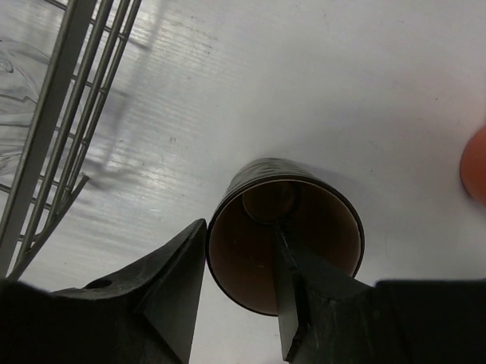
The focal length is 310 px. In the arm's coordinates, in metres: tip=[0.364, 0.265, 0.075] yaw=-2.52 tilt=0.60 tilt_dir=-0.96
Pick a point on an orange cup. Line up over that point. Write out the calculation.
Orange cup: at (479, 161)
Where the gripper would land: (240, 192)
Gap right in the picture: about 0.146 m
Gap up in the picture: about 0.023 m
Picture right, in the arm's axes = (cos(yaw), sin(yaw)) = (cos(-2.52), sin(-2.52)) = (-0.813, -0.582)
Picture up, in the arm's axes = (-sin(yaw), cos(yaw)) = (0.582, -0.813)
Move = gap right * picture right + gap up * picture up = 0.146 * (-0.813, -0.582) + 0.023 * (0.582, -0.813) = (-0.105, -0.104) m
New position = tip + move = (0.364, 0.265) + (-0.105, -0.104) = (0.259, 0.161) m
Length of the move = sqrt((-0.105)^2 + (-0.104)^2) = 0.148 m
Lined up before moving (within 0.02 m)? 0.148 >= 0.02, so no
